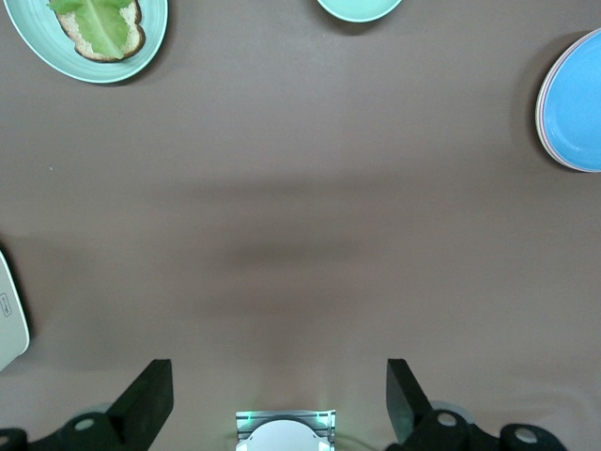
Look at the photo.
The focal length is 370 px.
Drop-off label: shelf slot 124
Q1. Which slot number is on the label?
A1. The label gives slot 124.

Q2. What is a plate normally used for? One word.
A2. Serving

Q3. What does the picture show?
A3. A brownish-grey surface with a leaf-topped slice of bread on a mint-green dish, other dishes at the edges, and dark gripper fingers at the bottom.

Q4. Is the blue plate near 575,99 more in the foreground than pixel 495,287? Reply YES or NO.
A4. YES

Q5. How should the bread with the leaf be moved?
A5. Lift it gently from underneath and keep it level so the leaf stays on top.

